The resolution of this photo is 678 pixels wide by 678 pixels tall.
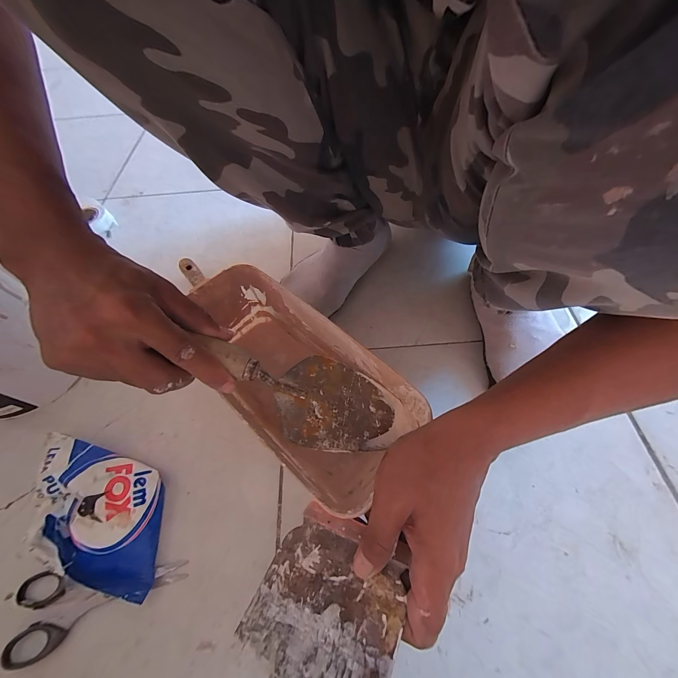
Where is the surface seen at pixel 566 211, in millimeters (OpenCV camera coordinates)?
(81, -45, 106)

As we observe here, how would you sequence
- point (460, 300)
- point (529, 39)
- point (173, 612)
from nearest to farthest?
1. point (529, 39)
2. point (173, 612)
3. point (460, 300)

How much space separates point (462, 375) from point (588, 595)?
225 millimetres

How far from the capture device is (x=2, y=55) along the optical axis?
7.80 inches

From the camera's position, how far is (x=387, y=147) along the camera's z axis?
26.5 centimetres

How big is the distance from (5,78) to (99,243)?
0.117 meters

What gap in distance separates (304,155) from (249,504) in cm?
34.3

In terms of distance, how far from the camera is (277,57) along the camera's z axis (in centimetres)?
17.3

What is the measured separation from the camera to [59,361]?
0.640 feet

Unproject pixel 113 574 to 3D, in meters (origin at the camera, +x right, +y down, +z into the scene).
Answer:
(-0.206, 0.216, 0.270)

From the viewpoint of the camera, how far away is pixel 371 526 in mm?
204

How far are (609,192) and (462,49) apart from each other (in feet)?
0.551

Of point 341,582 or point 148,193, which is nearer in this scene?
point 341,582

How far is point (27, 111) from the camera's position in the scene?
208mm

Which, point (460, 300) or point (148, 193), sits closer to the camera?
point (460, 300)

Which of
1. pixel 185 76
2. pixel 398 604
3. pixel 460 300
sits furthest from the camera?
pixel 460 300

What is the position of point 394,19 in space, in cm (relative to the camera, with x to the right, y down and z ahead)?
(3.8, -21.7, 20.1)

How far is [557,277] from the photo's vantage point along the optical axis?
0.619 feet

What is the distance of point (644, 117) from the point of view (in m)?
0.068

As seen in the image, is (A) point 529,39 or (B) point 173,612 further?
(B) point 173,612

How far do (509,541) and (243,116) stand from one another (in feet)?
1.383

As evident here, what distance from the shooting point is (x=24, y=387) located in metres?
0.359

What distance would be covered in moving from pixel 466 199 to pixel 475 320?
218 mm
